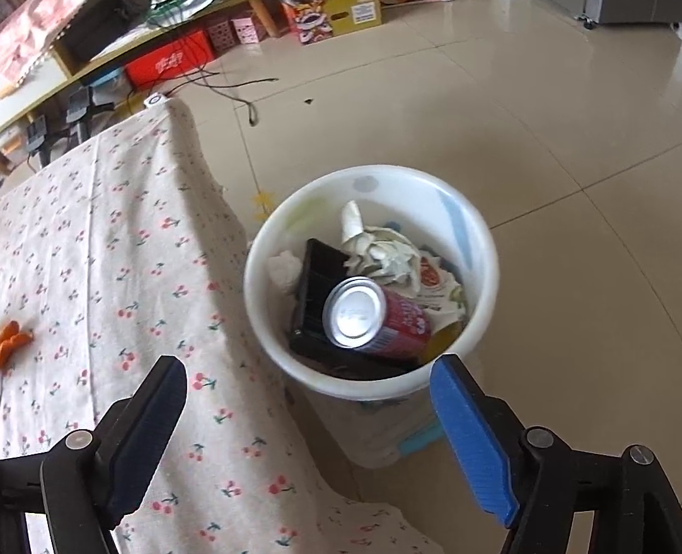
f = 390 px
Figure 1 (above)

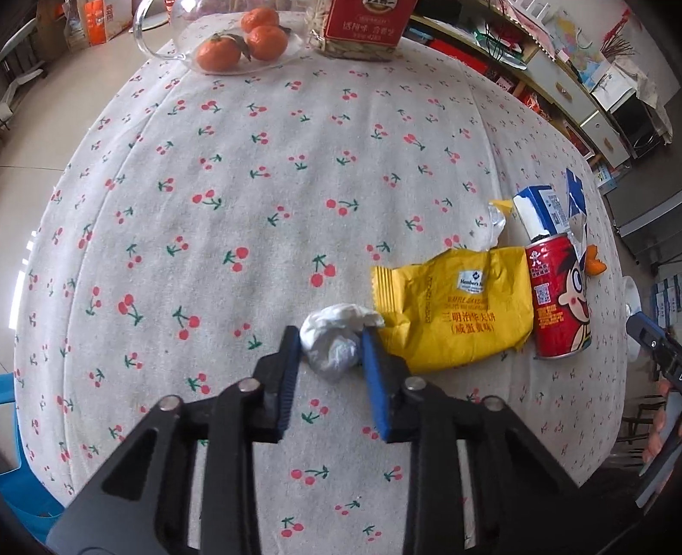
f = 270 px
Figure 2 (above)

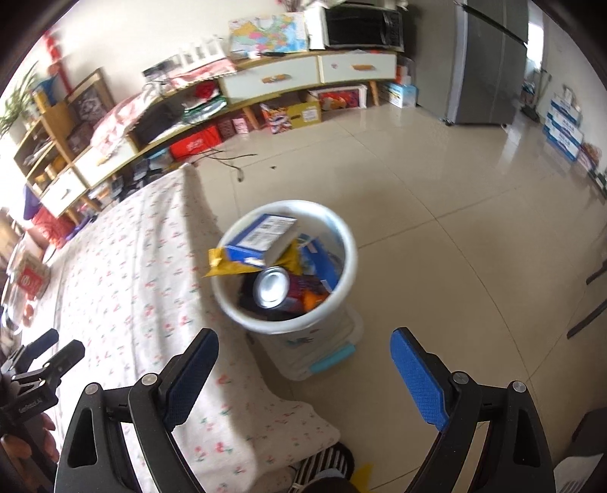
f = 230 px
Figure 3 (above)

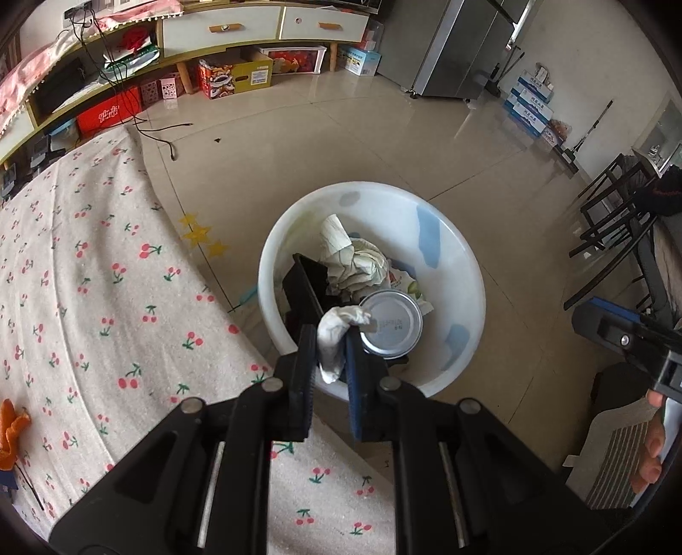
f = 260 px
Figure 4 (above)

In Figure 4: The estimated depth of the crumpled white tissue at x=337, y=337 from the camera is 0.109 m.
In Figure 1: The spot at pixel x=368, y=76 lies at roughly 0.897 m from the camera.
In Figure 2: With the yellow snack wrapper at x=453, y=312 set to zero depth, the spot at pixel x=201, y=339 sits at -0.024 m.
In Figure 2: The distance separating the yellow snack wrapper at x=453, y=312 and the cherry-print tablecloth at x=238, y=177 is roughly 0.147 m.
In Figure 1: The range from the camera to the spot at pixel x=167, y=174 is 0.351 m.
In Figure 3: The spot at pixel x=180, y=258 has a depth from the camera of 0.303 m.
